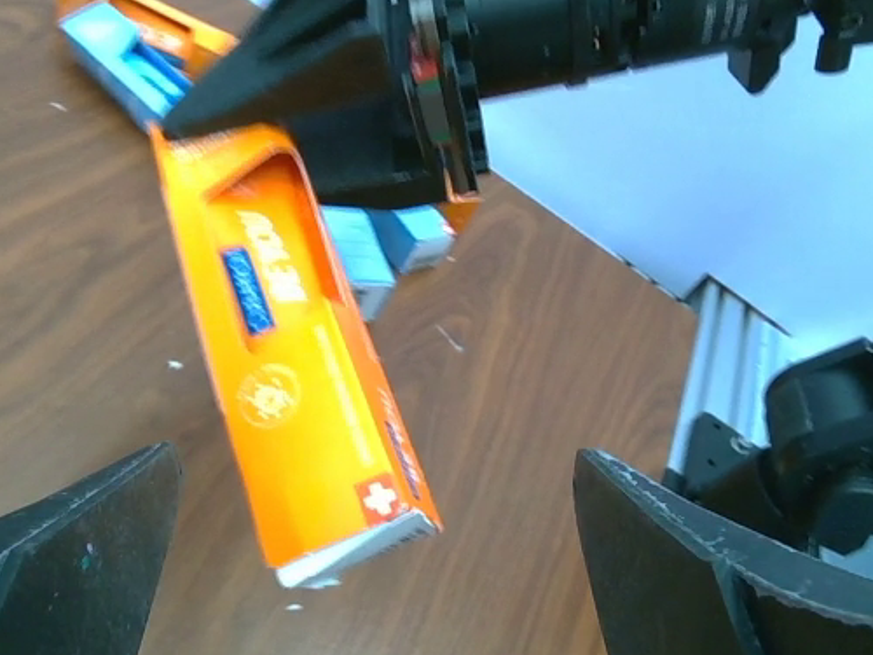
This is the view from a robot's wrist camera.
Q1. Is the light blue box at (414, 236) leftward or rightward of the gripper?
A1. right

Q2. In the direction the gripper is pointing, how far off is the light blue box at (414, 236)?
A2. 28.2 centimeters

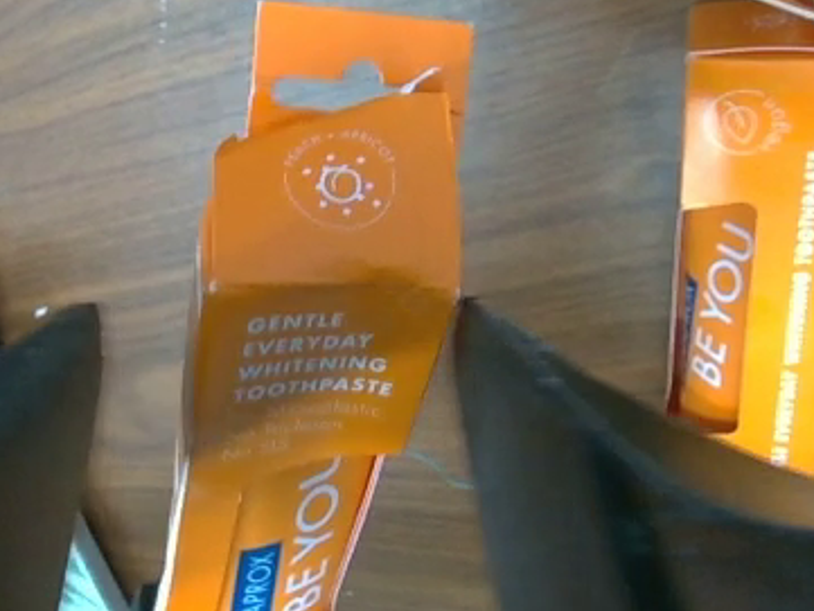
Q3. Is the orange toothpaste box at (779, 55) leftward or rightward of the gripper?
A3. right

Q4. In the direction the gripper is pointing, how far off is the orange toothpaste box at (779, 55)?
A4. 4.4 centimeters

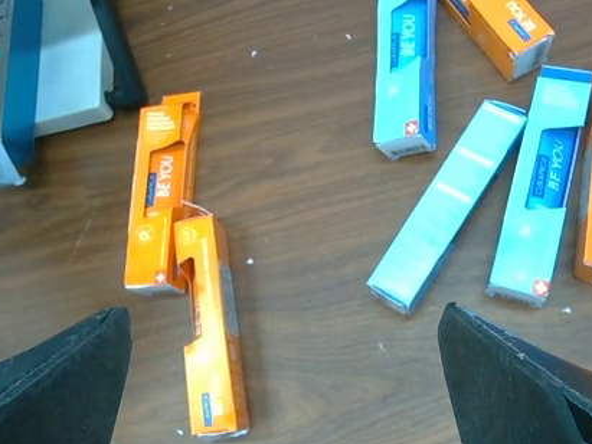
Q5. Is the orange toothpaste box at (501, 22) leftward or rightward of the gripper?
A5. right

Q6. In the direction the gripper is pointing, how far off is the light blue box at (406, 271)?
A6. 15.1 centimeters

